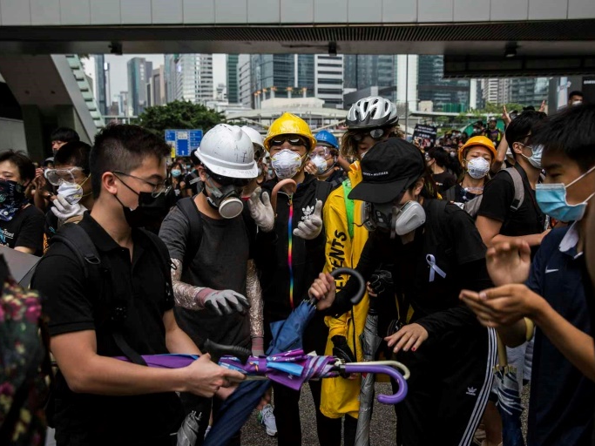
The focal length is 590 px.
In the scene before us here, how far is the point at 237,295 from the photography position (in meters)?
2.94

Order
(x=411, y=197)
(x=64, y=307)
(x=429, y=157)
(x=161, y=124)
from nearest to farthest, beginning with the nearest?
(x=64, y=307) → (x=411, y=197) → (x=429, y=157) → (x=161, y=124)

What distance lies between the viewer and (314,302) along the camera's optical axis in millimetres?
3187

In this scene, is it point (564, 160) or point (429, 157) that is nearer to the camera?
point (564, 160)

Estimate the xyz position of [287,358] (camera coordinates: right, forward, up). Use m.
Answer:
(-0.05, 2.58, -0.59)

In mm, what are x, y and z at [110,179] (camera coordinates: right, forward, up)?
(-831, 2633, 191)

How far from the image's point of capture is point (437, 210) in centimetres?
323

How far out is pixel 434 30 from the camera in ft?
44.0

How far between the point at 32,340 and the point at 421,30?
13477 millimetres

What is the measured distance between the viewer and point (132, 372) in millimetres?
2224

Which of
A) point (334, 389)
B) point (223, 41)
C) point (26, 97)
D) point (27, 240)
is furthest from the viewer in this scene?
point (26, 97)

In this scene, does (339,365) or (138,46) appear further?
(138,46)

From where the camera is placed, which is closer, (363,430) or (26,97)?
(363,430)

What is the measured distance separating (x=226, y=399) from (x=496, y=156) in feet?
15.7

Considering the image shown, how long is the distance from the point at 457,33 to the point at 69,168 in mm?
11407

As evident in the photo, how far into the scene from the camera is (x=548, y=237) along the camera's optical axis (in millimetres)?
2404

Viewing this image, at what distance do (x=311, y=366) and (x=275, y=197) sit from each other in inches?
73.4

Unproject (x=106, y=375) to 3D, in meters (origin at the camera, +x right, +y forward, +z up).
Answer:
(-0.71, 2.20, -0.57)

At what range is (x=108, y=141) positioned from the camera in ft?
8.83

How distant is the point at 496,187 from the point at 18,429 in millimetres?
3630

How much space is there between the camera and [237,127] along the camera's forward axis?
3.65 metres

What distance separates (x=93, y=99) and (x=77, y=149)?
27.2 meters

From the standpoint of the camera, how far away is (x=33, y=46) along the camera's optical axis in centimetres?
1577
